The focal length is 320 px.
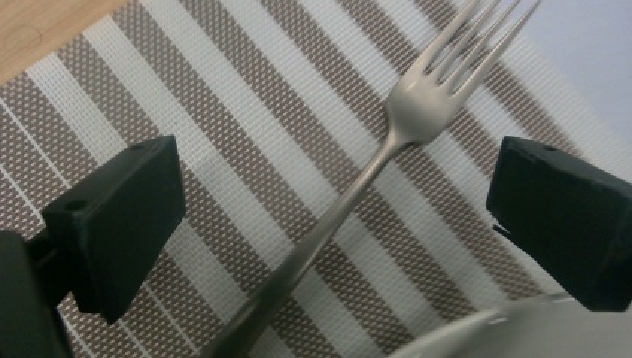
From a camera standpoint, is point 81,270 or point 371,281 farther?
point 371,281

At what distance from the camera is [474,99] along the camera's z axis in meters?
0.12

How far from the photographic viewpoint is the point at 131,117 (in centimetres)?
11.0

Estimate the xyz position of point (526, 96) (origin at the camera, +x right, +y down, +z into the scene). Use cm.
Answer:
(8.0, -3.1, 12.1)

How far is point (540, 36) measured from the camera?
0.12 m

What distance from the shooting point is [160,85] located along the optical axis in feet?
0.37

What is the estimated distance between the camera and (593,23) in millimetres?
127

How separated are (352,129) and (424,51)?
4.1 centimetres

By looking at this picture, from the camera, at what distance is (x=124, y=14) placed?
0.372ft

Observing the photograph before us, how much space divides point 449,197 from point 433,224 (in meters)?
0.01

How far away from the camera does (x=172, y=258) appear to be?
10.5cm

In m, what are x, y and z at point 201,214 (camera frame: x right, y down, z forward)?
(-0.038, 0.012, 0.108)

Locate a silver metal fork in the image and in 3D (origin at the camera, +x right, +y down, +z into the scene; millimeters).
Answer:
[356, 188], at (14, 3, 111)

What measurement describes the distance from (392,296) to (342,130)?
0.06 meters

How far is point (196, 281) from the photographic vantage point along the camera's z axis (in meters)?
0.10

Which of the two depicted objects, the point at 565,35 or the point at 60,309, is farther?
the point at 565,35

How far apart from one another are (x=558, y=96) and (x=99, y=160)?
16.7 centimetres
